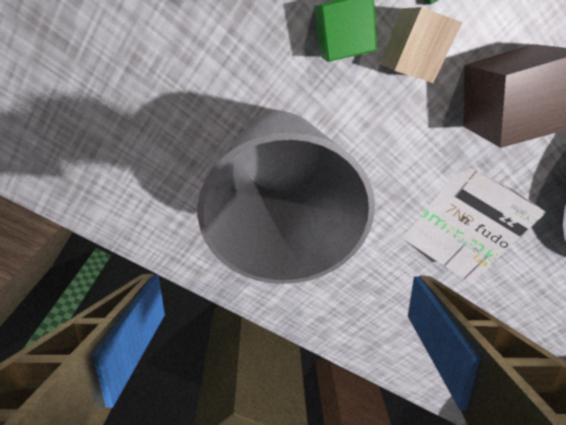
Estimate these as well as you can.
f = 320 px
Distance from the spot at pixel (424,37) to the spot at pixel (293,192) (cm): 12
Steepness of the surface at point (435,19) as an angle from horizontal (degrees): 0
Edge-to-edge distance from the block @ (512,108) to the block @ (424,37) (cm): 3
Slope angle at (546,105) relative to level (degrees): 0
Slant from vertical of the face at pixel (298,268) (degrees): 9
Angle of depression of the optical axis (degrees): 58
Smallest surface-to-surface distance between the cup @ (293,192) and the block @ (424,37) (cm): 5
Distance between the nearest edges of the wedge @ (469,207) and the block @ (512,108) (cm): 3
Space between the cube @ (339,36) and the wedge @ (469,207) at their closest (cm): 12
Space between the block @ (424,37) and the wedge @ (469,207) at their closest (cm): 8
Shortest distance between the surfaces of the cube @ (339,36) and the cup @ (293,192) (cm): 3
